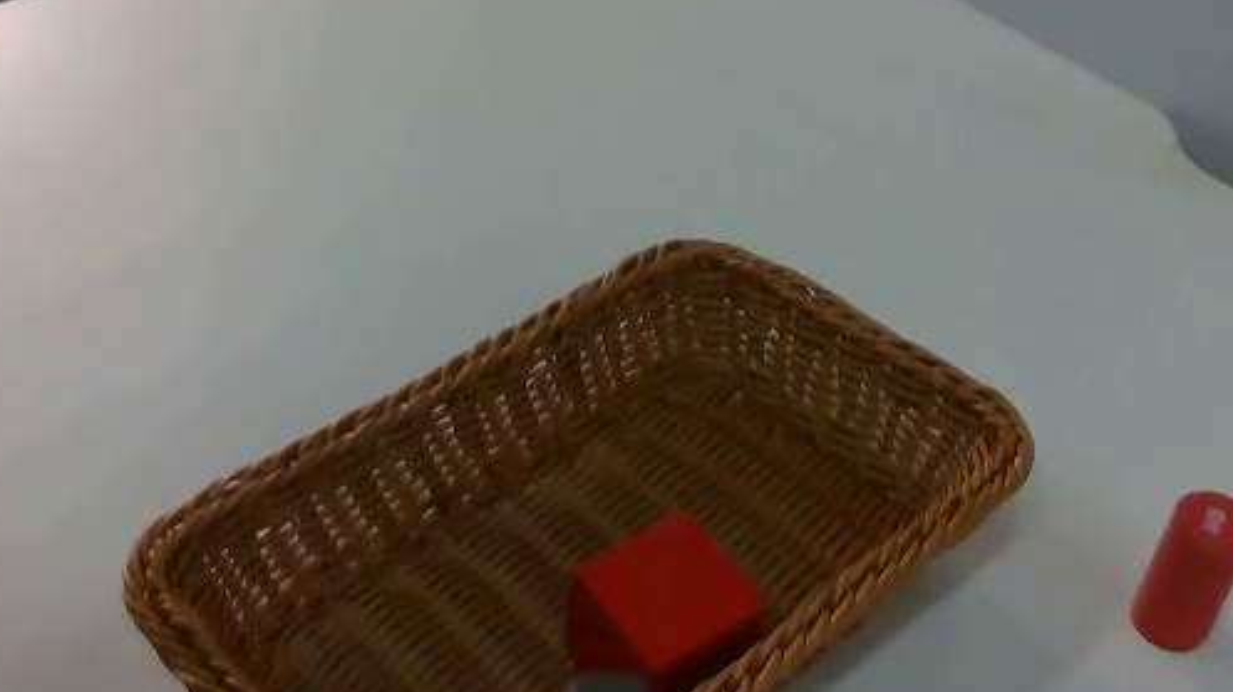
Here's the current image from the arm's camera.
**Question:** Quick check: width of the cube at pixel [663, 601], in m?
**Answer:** 0.07

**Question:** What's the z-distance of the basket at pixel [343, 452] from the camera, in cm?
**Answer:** 56

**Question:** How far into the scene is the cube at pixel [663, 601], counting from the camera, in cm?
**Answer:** 50

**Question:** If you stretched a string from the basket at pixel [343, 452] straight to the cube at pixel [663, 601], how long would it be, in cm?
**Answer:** 14

